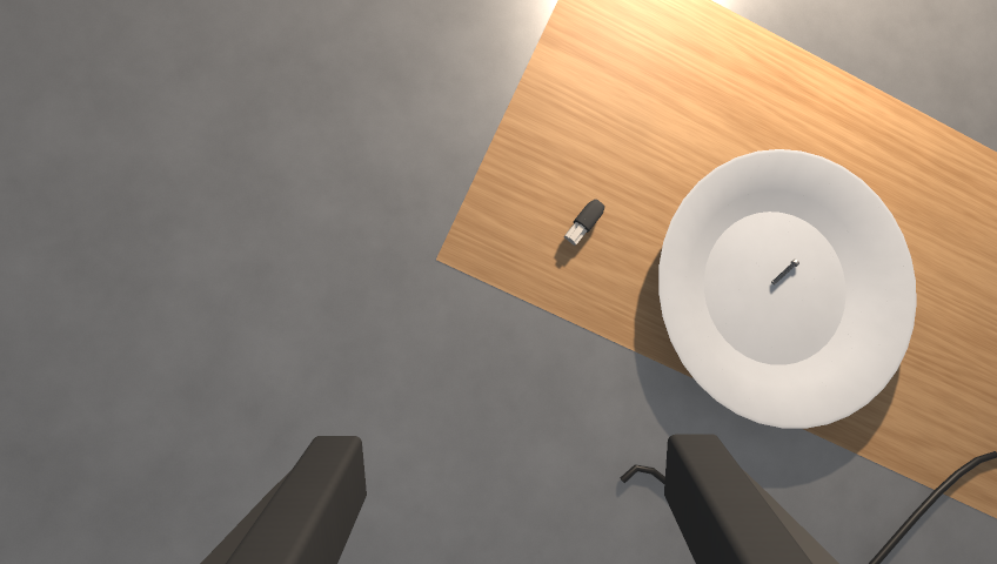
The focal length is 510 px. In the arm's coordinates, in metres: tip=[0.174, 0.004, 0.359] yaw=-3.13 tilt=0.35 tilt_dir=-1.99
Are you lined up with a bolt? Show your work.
Bolt: at (785, 270)
Going straight down, the gripper lands at: (452, 357)
Offset right in the picture ≈ 0.286 m
Offset up in the picture ≈ 0.070 m
Picture right, in the arm's axes = (cos(yaw), sin(yaw)) = (cos(-3.13), sin(-3.13)) = (-1.000, -0.012)
Picture up, in the arm's axes = (-sin(yaw), cos(yaw)) = (0.012, -1.000)
Move = offset right × picture right + offset up × picture up = 0.286 × (-1.000, -0.012) + 0.070 × (0.012, -1.000) = (-0.285, -0.073) m
New position = tip + move = (0.174, 0.004) + (-0.285, -0.073) = (-0.111, -0.069) m
Distance to move = √((-0.285)² + (-0.073)²) = 0.294 m
Lined up (within 0.02 m)? 0.294 ≥ 0.02, so no
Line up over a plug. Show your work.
Plug: at (584, 221)
Going straight down, the gripper lands at: (452, 357)
Offset right in the picture ≈ 0.106 m
Offset up in the picture ≈ 0.108 m
Picture right, in the arm's axes = (cos(yaw), sin(yaw)) = (cos(-3.13), sin(-3.13)) = (-1.000, -0.012)
Picture up, in the arm's axes = (-sin(yaw), cos(yaw)) = (0.012, -1.000)
Move = offset right × picture right + offset up × picture up = 0.106 × (-1.000, -0.012) + 0.108 × (0.012, -1.000) = (-0.105, -0.109) m
New position = tip + move = (0.174, 0.004) + (-0.105, -0.109) = (0.069, -0.105) m
Distance to move = √((-0.105)² + (-0.109)²) = 0.151 m
Lined up before the move (within 0.02 m)? 0.151 ≥ 0.02, so no
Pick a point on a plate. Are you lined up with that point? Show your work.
Plate: at (797, 321)
Going straight down, the gripper lands at: (452, 357)
Offset right in the picture ≈ 0.297 m
Offset up in the picture ≈ 0.027 m
Picture right, in the arm's axes = (cos(yaw), sin(yaw)) = (cos(-3.13), sin(-3.13)) = (-1.000, -0.012)
Picture up, in the arm's axes = (-sin(yaw), cos(yaw)) = (0.012, -1.000)
Move = offset right × picture right + offset up × picture up = 0.297 × (-1.000, -0.012) + 0.027 × (0.012, -1.000) = (-0.297, -0.031) m
New position = tip + move = (0.174, 0.004) + (-0.297, -0.031) = (-0.123, -0.027) m
Distance to move = √((-0.297)² + (-0.031)²) = 0.299 m
Lined up (within 0.02 m)? 0.299 ≥ 0.02, so no
